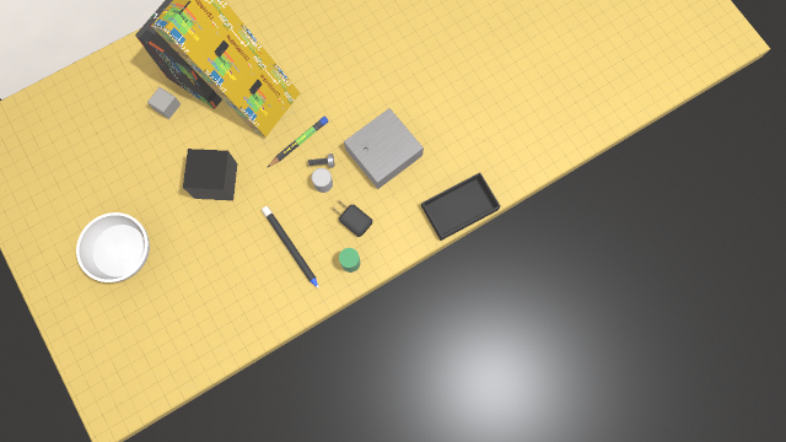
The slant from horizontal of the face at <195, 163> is 0 deg.
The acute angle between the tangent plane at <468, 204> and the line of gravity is 90 deg.
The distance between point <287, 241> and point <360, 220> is 10.2 cm.
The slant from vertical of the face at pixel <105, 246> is 90 deg.
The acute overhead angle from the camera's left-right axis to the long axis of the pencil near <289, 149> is 42 deg.
